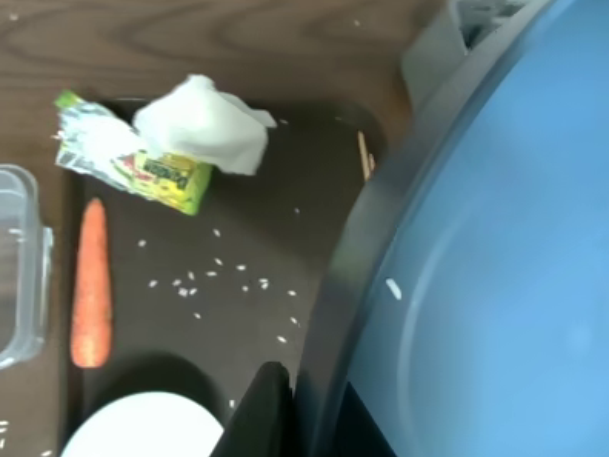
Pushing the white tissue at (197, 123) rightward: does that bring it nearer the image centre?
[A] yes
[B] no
A
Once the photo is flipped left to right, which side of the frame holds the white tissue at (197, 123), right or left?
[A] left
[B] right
B
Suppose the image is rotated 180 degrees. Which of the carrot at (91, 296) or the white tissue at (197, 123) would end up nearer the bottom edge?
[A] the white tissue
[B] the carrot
A
